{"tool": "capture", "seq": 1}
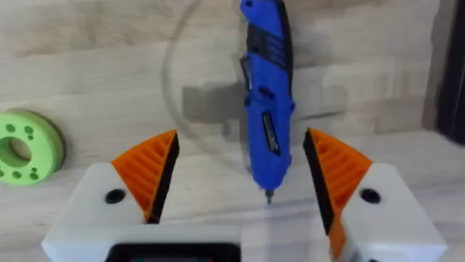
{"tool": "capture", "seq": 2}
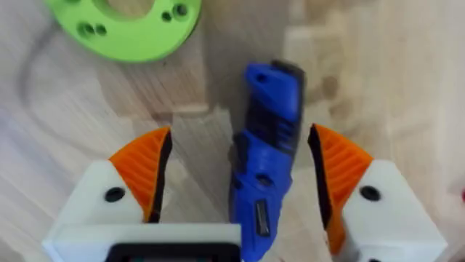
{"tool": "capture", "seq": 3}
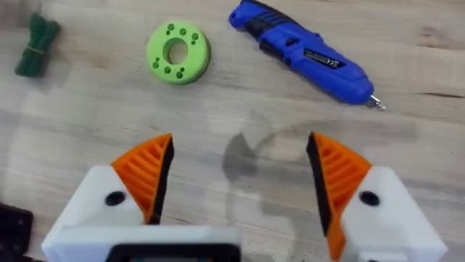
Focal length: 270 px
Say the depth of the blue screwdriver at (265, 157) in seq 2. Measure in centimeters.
20.0
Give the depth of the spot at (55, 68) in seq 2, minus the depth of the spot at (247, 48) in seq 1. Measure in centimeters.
-8.1
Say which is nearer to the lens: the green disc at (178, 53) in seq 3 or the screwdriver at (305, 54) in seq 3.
screwdriver
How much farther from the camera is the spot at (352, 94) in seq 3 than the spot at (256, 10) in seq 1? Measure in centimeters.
6.0
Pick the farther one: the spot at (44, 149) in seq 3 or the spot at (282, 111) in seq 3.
spot at (44, 149) in seq 3
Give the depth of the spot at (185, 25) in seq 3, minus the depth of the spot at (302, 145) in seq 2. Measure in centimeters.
12.3
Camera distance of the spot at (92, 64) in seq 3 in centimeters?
41.4
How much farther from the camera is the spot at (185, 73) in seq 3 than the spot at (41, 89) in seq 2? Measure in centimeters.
17.1
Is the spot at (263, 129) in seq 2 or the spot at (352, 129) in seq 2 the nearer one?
spot at (263, 129) in seq 2
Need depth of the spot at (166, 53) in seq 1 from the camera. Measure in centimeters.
29.4
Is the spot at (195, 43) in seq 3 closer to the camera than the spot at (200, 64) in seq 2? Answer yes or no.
No
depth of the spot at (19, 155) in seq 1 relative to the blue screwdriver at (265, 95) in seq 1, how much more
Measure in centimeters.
4.9
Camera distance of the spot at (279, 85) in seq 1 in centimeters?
27.0
